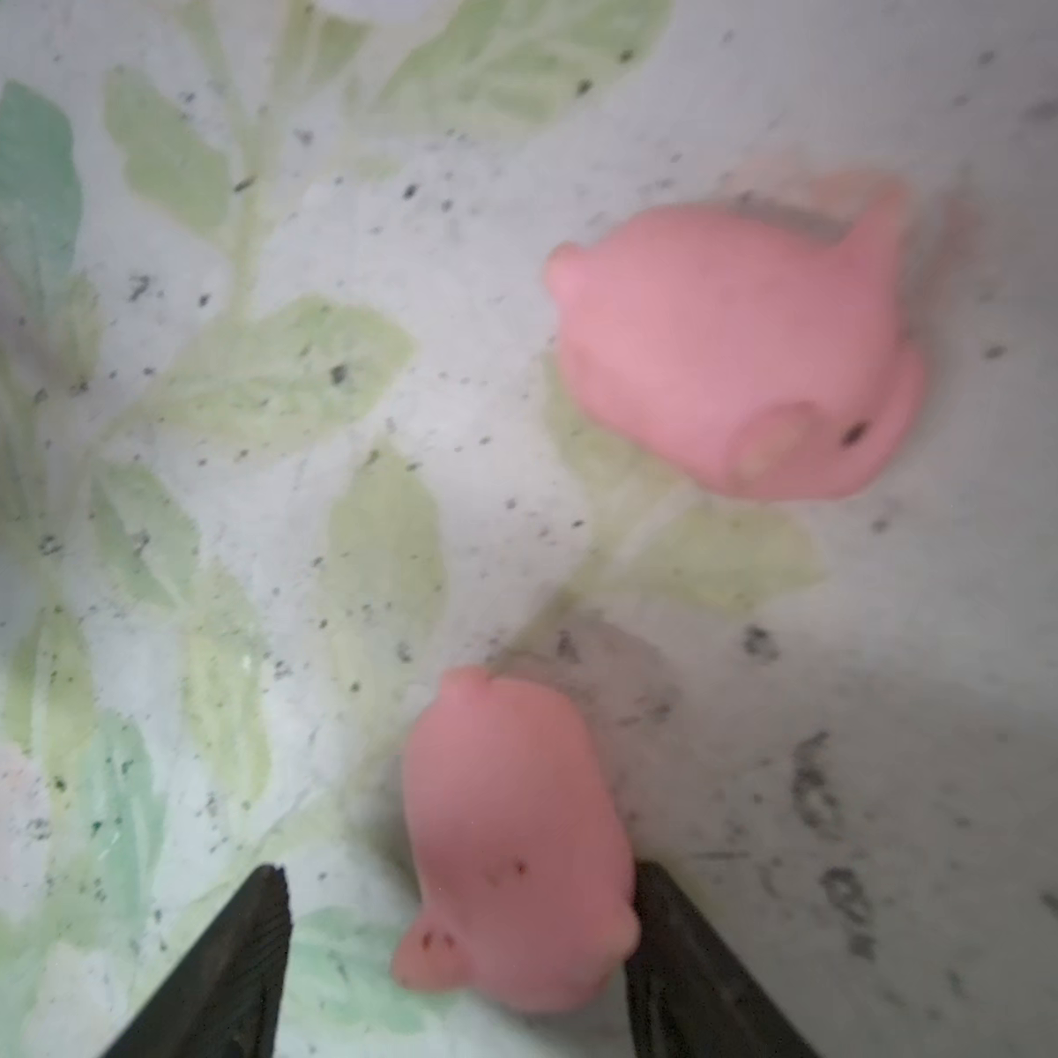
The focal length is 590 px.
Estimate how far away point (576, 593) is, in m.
0.101
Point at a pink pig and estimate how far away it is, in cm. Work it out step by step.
Location: (510, 852)
Endpoints: (408, 836), (630, 845)
Size in the image = √((630 − 408)² + (845 − 836)²) = 222 px
Actual size ≈ 3.3 cm
Depth = focal length × actual size ÷ size in the image = 590 × 3.3 ÷ 222 = 8.8 cm
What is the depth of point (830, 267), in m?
0.069
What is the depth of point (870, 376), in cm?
6.8
